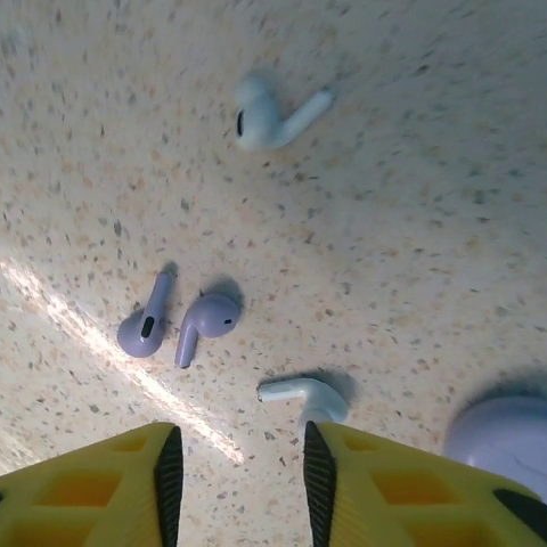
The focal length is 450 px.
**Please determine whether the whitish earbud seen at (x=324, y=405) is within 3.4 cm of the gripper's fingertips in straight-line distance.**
No.

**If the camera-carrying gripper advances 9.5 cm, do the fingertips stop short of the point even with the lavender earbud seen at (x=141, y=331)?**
No.

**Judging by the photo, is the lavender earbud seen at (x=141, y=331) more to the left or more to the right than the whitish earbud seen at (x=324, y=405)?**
Left.

